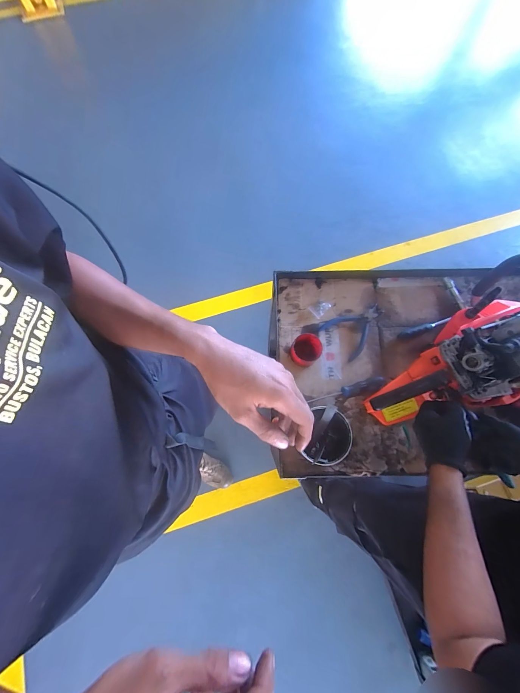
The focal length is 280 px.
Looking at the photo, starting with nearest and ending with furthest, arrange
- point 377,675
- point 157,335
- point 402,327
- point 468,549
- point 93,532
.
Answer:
point 93,532 → point 157,335 → point 468,549 → point 402,327 → point 377,675

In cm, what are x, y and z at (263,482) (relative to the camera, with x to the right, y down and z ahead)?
(1.9, 64.2, 132.9)

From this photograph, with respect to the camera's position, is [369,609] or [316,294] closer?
[316,294]

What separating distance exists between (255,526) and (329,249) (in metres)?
1.643

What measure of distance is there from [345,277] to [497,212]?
2.128m

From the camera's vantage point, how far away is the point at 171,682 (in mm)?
202

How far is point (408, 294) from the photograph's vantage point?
707 mm

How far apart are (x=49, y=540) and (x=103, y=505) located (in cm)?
5.0

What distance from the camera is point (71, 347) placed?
0.240m

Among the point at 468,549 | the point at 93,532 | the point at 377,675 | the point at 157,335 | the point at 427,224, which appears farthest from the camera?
the point at 427,224

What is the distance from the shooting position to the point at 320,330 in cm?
68.1

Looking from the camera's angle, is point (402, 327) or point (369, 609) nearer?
point (402, 327)

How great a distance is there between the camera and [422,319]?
0.690 meters

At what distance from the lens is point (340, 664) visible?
1.103 metres

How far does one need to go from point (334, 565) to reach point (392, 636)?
33.1 centimetres

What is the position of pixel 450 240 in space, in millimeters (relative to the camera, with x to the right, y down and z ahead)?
(1224, -683, 1808)

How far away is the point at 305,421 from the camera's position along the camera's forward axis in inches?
12.42

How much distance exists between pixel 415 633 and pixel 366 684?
0.292 metres

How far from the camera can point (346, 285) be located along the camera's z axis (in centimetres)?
71.4

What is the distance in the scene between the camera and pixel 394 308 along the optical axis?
699 mm

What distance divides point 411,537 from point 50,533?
28.44 inches

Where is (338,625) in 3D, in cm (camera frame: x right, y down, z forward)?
(32.0, 113.1, 113.8)
